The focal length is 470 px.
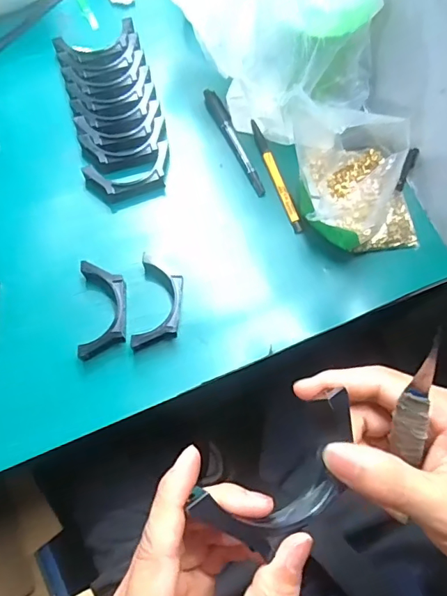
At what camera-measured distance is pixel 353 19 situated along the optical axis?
15.75 inches

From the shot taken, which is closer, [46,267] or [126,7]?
[46,267]

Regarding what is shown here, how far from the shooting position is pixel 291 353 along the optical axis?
1.00 meters

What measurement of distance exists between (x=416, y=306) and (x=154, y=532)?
0.89 metres

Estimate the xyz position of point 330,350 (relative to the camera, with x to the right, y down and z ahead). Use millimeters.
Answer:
(225, 111, 998)

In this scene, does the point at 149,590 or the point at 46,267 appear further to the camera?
the point at 46,267

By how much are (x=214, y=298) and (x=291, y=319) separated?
0.258 feet

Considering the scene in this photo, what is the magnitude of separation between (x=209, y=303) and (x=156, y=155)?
0.16 meters

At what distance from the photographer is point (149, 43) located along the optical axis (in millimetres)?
555

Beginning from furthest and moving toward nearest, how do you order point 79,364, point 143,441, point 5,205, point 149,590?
point 143,441 > point 5,205 > point 79,364 > point 149,590

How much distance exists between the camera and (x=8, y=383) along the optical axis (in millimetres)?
439

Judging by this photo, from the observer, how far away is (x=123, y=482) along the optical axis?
909 millimetres

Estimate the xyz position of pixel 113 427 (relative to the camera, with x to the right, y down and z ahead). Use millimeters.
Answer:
(-216, 253, 928)

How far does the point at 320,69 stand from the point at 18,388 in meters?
0.40

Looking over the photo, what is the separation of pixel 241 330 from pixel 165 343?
2.95 inches

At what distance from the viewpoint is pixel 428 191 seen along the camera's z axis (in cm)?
48.3

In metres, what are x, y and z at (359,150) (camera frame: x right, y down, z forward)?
(0.144, -0.156, 0.500)

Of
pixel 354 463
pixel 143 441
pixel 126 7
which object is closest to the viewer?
pixel 354 463

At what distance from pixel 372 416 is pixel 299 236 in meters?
0.27

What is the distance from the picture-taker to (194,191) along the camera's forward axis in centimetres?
51.0

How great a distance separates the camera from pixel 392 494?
0.21 metres

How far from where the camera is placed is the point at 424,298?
97.3 cm

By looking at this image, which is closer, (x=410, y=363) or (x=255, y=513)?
(x=255, y=513)
